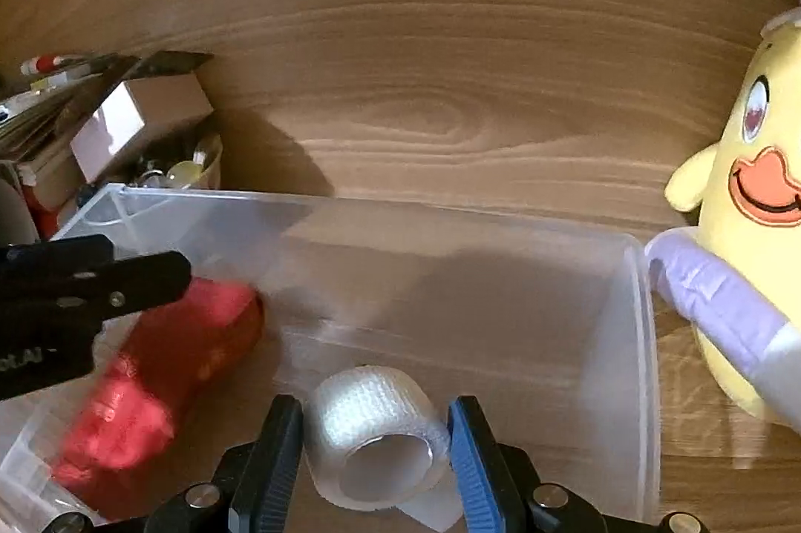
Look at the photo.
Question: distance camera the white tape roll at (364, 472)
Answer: It's 4.6in away.

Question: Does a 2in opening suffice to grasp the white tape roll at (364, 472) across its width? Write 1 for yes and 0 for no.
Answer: 1

